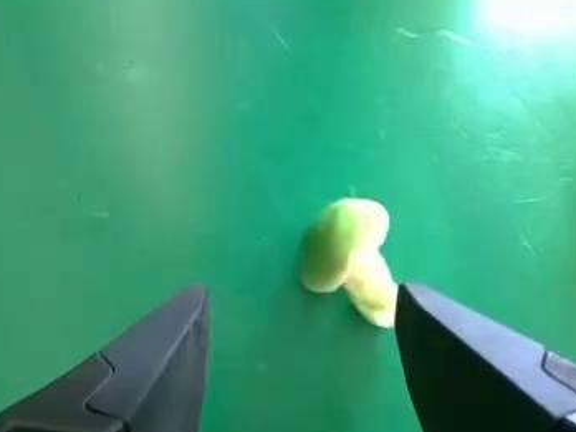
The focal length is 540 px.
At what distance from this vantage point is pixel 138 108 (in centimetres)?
18.1

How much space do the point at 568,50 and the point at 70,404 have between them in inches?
8.73

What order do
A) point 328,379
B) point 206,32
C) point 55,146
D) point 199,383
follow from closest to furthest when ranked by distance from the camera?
1. point 199,383
2. point 328,379
3. point 55,146
4. point 206,32

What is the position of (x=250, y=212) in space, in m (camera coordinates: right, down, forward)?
(-0.012, -0.001, 0.168)

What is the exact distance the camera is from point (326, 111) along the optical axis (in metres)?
0.189

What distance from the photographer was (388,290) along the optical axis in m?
0.152

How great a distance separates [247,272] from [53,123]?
0.083m

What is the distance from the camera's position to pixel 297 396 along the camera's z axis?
0.472 feet

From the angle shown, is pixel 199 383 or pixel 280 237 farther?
pixel 280 237

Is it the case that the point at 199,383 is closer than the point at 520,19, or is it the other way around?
the point at 199,383

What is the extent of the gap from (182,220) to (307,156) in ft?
0.152

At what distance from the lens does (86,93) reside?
7.17 inches

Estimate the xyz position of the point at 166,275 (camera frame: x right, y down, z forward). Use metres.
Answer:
(-0.035, 0.017, 0.155)

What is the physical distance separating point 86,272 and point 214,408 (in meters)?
0.053

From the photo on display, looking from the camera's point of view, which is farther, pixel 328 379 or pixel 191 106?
pixel 191 106

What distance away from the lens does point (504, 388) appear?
7.1cm

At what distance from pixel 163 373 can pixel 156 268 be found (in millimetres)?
90

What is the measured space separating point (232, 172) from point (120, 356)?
0.106 m

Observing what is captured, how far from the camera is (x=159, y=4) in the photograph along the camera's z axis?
0.205 m

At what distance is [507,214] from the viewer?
0.177 meters

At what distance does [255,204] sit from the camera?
0.169m

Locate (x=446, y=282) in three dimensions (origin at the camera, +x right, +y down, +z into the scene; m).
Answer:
(0.047, 0.020, 0.164)

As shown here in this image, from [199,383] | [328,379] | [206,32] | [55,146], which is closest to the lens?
[199,383]
